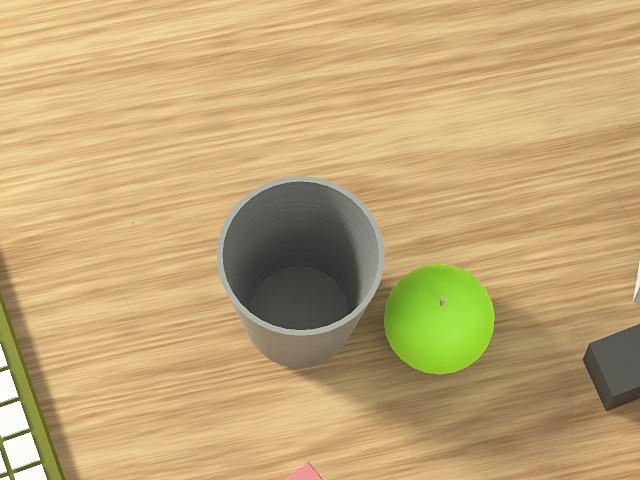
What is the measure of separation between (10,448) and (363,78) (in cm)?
29.8

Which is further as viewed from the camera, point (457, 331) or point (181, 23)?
point (181, 23)

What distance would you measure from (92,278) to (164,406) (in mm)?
86

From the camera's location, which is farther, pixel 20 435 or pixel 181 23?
pixel 181 23

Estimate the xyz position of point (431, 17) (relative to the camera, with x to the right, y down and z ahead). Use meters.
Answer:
(0.065, -0.130, 1.515)

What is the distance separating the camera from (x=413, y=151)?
148.8 centimetres

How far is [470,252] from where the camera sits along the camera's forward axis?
4.820ft

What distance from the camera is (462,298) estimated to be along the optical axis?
140.3 centimetres

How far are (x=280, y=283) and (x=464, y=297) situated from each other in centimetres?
11.4

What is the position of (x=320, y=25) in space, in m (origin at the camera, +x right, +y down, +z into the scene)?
(0.000, -0.125, 1.512)

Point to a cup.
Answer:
[300,267]

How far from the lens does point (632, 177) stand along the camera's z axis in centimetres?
148.5

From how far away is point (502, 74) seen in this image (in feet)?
4.935

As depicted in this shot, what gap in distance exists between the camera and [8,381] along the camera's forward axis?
1423 millimetres

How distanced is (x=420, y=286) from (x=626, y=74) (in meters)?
0.200

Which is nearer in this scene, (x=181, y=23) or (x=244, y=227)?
(x=244, y=227)

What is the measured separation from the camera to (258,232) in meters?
1.403

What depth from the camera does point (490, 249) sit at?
4.822 ft
